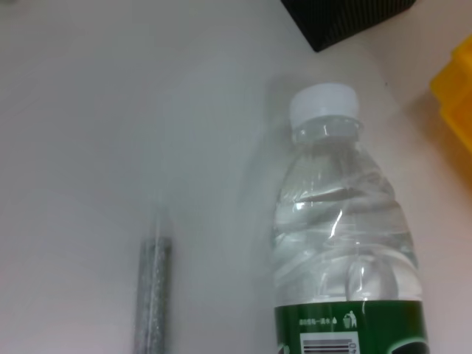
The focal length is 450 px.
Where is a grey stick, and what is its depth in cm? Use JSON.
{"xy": [153, 295], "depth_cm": 20.0}
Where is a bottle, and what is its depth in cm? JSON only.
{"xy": [339, 229], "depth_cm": 18.0}
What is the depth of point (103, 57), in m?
0.235
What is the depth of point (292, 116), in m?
0.218
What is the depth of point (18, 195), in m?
0.209
